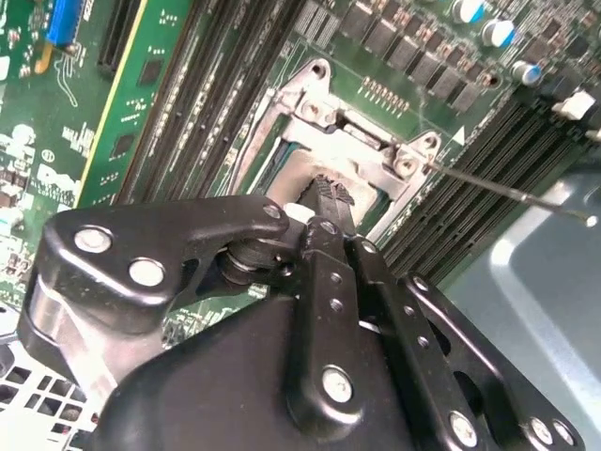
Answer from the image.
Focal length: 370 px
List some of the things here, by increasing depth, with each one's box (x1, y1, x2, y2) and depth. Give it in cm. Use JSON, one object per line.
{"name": "silver cylindrical capacitor", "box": [482, 20, 516, 48], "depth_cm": 12.8}
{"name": "black memory slot", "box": [162, 0, 277, 199], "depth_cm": 13.1}
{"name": "silver cylindrical capacitor", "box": [512, 60, 542, 86], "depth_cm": 13.6}
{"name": "black memory slot", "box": [143, 0, 244, 202], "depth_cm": 13.8}
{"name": "black memory slot", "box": [193, 0, 306, 197], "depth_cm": 15.0}
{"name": "green motherboard", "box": [0, 0, 601, 306], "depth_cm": 15.1}
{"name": "black memory slot", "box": [384, 90, 591, 283], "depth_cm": 15.6}
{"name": "black memory slot", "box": [116, 0, 208, 204], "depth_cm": 16.6}

